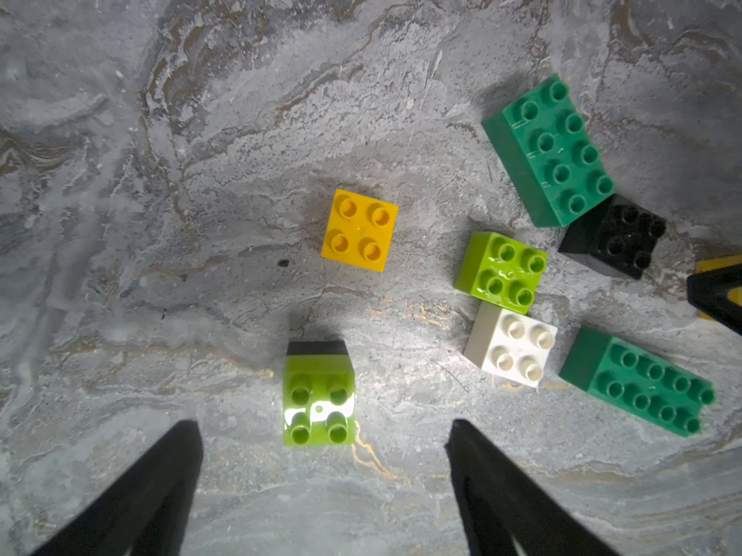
After swapping the lime brick at x=500, y=271 with the black brick at x=614, y=236, is the lime brick at x=500, y=271 on the right or left side of the black brick at x=614, y=236, as seen by the camera?
Answer: right
From the viewpoint of someone standing in front of the camera but facing toward the lens, on which side, left or right, does the black brick at x=614, y=236 sit relative to the lone yellow brick at x=361, y=230?
Answer: left
To shift a zoomed-in viewing window from the lime brick at x=500, y=271 over to the lone yellow brick at x=361, y=230, would the window move left or right?
Answer: left
